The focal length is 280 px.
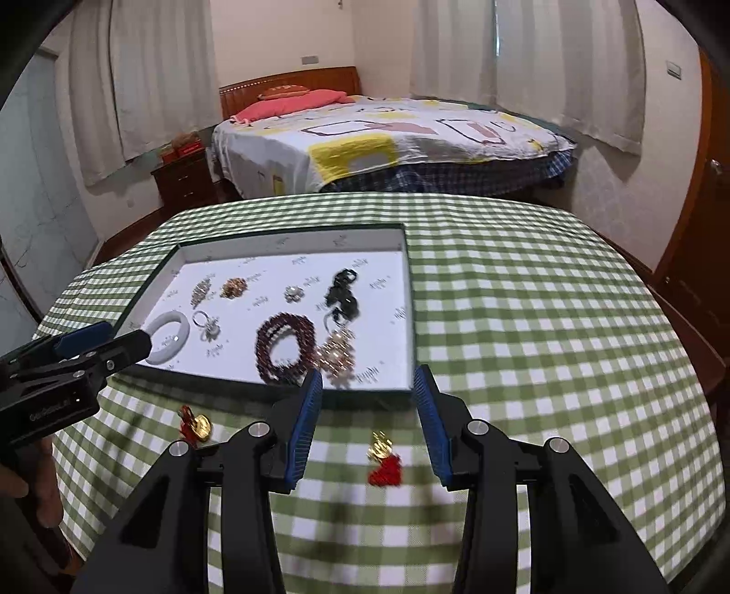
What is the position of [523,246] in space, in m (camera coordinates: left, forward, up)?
(-0.211, 0.335, 0.081)

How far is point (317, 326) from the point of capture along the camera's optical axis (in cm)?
25.6

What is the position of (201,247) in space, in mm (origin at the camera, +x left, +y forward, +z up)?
(240, 346, 84)

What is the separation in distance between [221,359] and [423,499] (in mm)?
205

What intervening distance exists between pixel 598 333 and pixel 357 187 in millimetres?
557

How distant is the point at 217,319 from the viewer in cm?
27.0

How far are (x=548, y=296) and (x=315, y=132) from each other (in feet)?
2.311

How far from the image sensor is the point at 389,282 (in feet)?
0.956

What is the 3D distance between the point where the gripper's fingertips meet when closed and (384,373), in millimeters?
88

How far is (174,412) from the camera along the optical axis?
0.629 ft

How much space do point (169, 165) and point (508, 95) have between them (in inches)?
92.58

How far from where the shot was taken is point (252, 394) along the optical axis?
0.617ft

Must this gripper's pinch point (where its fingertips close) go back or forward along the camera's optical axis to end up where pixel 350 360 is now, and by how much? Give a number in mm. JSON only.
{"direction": "forward", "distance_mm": 79}

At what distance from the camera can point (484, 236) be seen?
0.356m

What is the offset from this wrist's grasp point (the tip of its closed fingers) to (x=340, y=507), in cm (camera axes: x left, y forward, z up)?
(1.9, 1.5, -9.2)

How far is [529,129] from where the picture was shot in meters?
1.002

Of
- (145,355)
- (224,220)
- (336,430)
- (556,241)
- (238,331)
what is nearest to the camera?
(145,355)

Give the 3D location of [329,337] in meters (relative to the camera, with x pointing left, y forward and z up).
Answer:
(0.033, 0.232, -0.026)

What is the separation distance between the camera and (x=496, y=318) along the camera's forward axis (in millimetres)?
249

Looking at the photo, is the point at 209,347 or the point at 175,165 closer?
the point at 209,347

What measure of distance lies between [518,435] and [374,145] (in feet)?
2.051

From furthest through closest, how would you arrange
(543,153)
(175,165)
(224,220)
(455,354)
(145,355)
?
(175,165) > (543,153) > (224,220) > (455,354) > (145,355)

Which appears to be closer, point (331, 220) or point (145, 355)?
point (145, 355)

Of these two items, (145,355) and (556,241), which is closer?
(145,355)

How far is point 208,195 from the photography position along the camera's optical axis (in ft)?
6.061

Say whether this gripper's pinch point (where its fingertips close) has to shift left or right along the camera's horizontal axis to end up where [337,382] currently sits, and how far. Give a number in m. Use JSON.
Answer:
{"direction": "left", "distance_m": 0.025}

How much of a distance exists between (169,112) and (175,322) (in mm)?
2361
